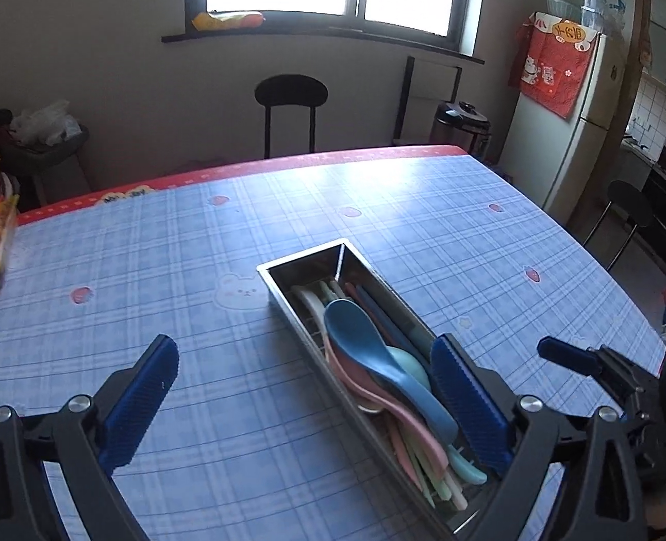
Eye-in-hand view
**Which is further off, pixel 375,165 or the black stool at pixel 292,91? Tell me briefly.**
My answer is the black stool at pixel 292,91.

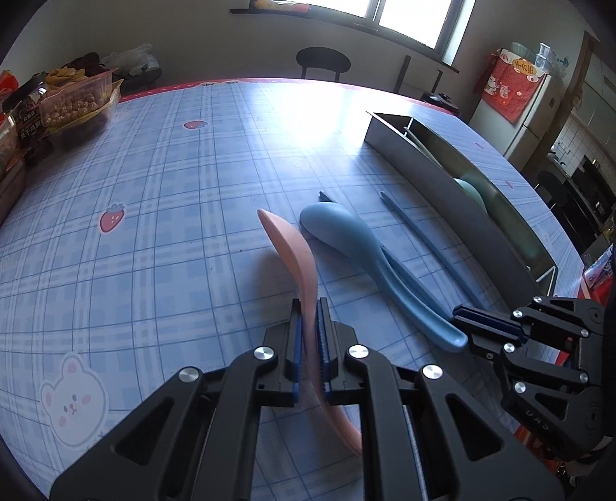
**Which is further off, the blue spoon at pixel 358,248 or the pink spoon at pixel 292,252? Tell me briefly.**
My answer is the blue spoon.

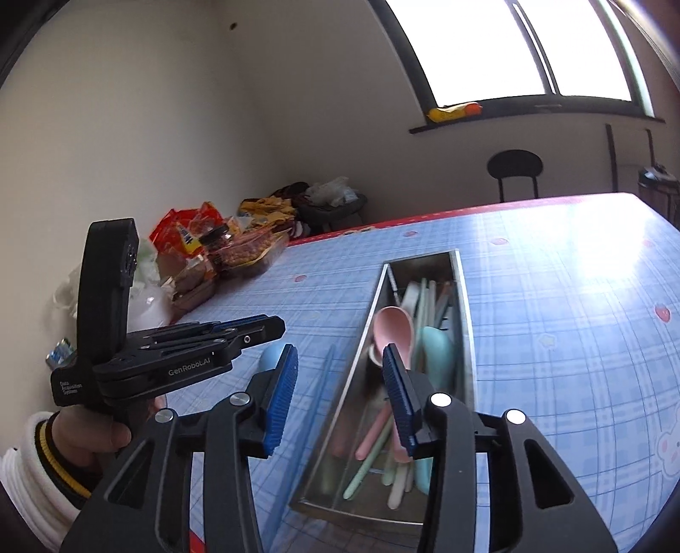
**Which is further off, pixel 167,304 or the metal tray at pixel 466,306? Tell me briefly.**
My answer is pixel 167,304.

